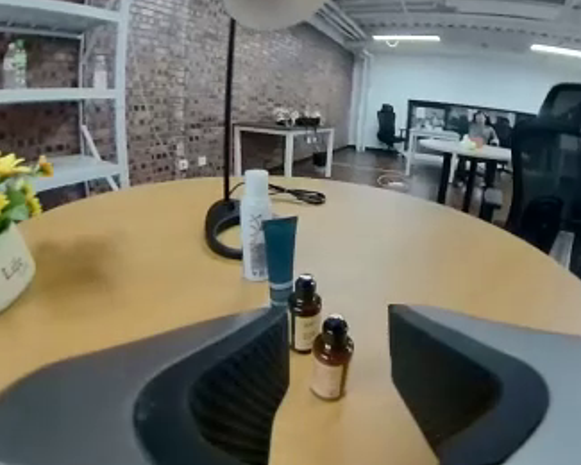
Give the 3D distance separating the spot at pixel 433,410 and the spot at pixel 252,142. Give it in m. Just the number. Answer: 3.54
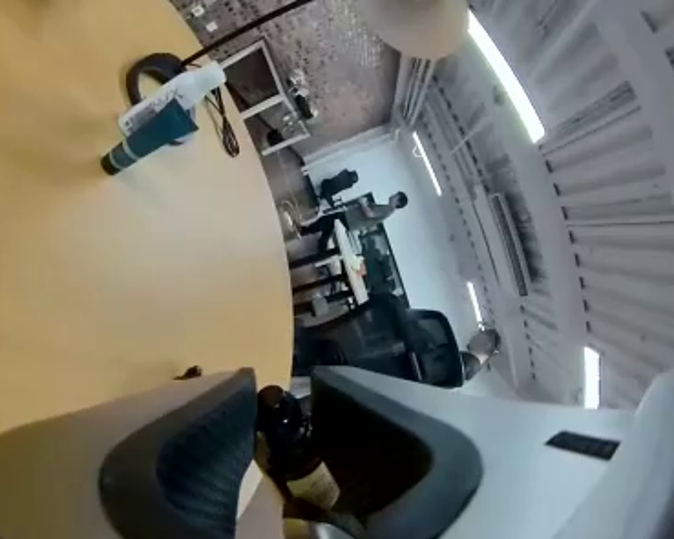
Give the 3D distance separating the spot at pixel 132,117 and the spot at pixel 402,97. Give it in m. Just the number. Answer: 5.48
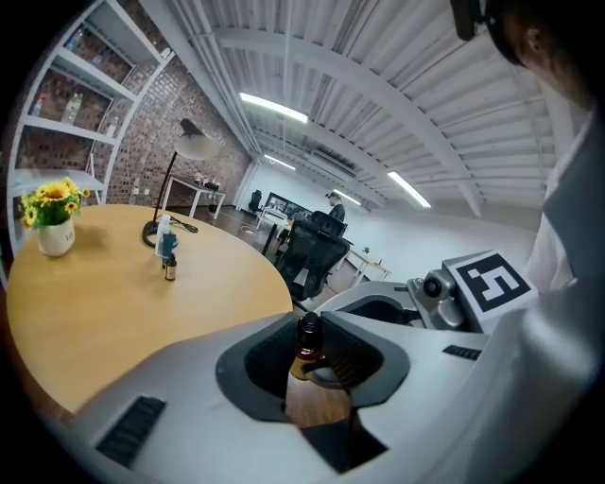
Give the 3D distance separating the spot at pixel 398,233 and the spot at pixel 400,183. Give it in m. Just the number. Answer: 2.46
